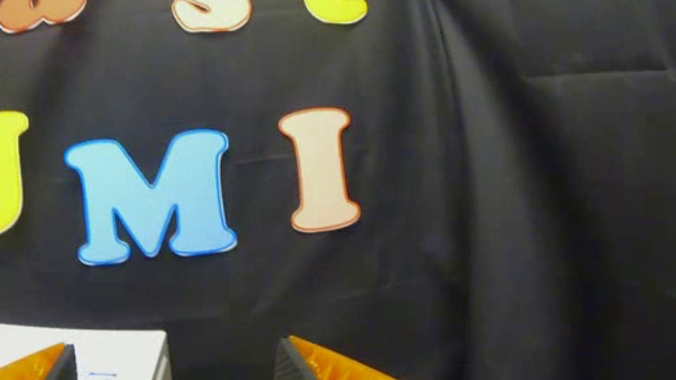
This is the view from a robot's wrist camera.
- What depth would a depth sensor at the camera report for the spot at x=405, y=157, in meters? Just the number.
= 0.948
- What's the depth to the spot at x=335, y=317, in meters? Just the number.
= 0.887
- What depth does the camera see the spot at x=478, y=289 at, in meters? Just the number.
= 0.841
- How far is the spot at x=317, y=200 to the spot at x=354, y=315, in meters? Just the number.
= 0.308
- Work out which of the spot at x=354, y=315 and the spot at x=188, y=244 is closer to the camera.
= spot at x=188, y=244
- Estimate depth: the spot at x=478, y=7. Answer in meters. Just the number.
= 0.828
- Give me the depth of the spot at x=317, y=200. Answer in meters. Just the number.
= 0.868
